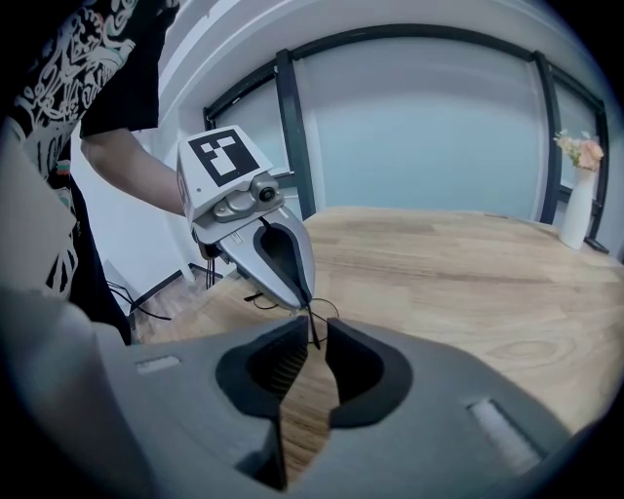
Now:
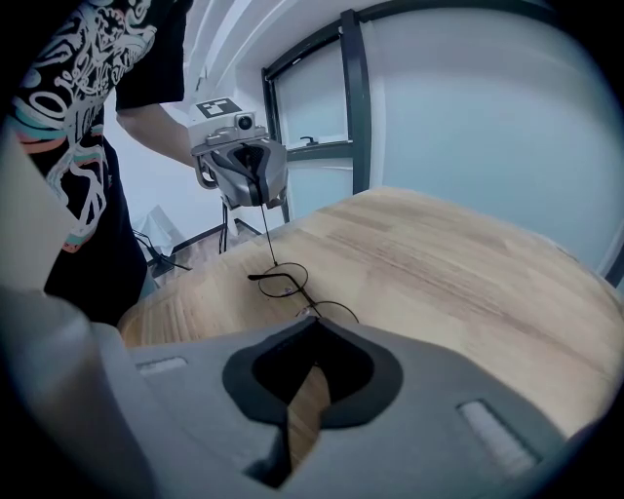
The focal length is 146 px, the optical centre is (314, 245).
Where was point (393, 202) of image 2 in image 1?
[337, 219]
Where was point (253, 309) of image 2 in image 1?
[253, 325]
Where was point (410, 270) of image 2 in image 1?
[360, 265]
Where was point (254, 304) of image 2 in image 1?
[252, 321]
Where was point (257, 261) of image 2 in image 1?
[241, 290]
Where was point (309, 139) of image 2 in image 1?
hidden
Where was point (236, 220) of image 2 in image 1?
[190, 265]
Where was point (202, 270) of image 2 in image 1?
[192, 311]
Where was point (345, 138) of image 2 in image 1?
[287, 170]
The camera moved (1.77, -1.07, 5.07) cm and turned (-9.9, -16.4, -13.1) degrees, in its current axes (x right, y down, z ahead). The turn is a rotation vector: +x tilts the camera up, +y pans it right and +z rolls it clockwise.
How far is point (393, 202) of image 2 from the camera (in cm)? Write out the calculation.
Same point in image 1: (337, 219)
Lens distortion: too large to triangulate
Depth by eye ≈ 34.5 cm
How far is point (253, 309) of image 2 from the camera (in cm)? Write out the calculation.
Same point in image 1: (253, 325)
Lens distortion: too large to triangulate
Depth by eye ≈ 12.6 cm
